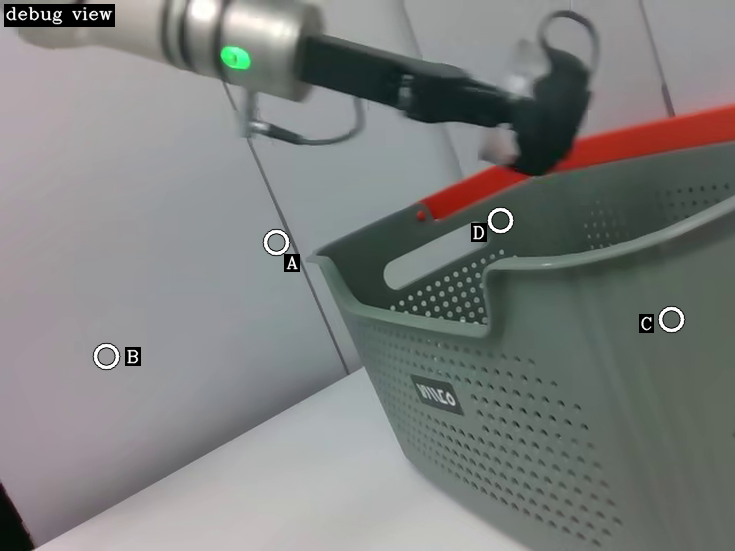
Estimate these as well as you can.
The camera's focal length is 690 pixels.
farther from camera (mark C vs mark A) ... mark A
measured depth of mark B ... 76.0 cm
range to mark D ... 63.9 cm
